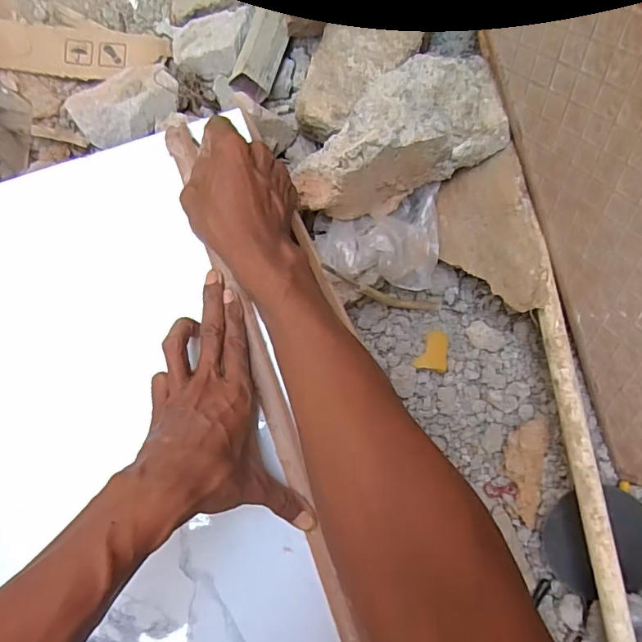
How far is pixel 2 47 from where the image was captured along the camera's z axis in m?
0.540

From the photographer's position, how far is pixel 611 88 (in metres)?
0.349

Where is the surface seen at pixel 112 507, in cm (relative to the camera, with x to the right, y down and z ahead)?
(-11.7, 10.5, 27.9)

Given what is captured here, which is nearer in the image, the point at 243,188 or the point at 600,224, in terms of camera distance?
the point at 243,188

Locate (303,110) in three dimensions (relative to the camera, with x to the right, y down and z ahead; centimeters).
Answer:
(-1.8, -21.9, 51.8)

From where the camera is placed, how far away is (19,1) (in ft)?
1.856

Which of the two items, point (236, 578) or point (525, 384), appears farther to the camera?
point (525, 384)

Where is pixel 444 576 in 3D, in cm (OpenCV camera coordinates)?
(5.6, 11.5, 22.4)

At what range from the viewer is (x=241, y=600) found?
39.2cm

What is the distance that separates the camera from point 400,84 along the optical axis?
1.395ft

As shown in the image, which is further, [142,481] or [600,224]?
[600,224]

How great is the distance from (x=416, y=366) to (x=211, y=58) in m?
0.400

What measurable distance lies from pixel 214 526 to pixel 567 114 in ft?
1.407

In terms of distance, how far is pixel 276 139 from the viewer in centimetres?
53.3

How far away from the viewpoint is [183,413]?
1.126ft

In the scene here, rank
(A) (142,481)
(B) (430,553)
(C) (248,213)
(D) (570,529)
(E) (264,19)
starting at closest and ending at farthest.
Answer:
(B) (430,553) < (A) (142,481) < (C) (248,213) < (D) (570,529) < (E) (264,19)

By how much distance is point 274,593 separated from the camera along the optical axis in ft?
1.294

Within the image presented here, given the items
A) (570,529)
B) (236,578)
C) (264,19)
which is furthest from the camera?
(264,19)

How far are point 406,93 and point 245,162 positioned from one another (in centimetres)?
16.2

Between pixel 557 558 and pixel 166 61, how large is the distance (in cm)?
65.6

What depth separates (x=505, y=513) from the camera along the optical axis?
0.481 metres

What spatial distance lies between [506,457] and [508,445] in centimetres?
1.1

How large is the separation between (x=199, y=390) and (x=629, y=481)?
0.401 m
